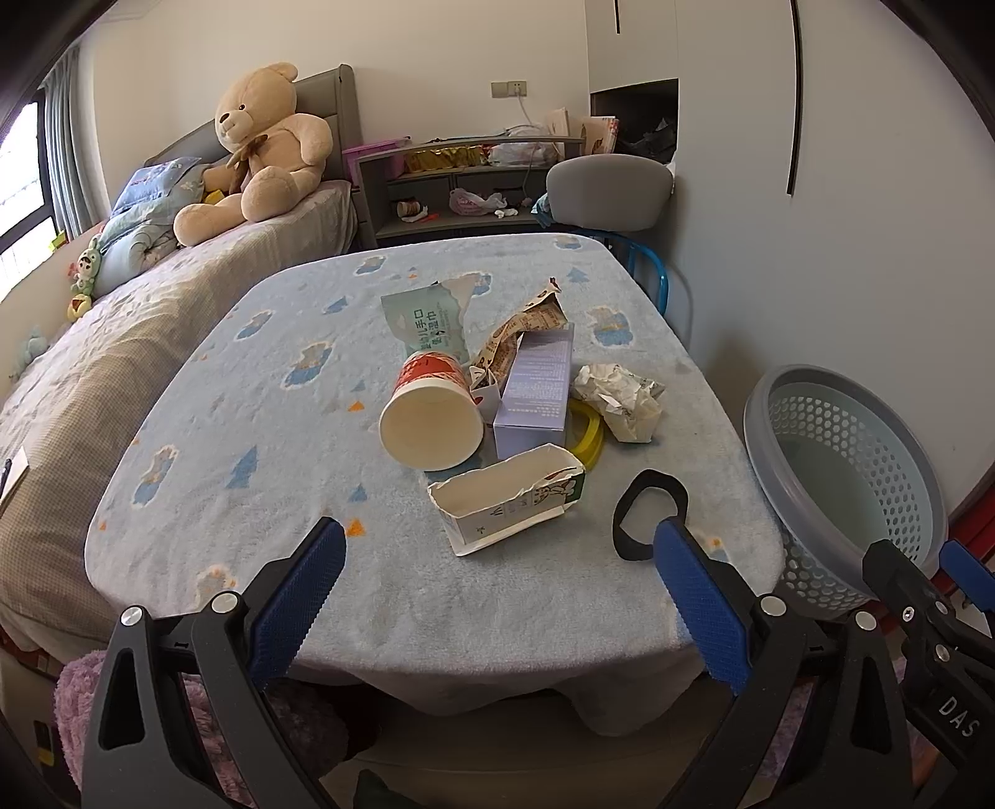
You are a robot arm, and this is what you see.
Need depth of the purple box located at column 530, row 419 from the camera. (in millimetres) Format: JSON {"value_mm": 236}
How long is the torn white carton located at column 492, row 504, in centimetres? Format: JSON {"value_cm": 8}
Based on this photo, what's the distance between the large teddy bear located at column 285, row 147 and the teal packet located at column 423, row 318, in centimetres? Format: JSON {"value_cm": 155}
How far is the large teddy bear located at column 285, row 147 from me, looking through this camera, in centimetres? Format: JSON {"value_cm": 107}
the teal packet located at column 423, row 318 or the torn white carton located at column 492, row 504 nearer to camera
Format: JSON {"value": "torn white carton"}
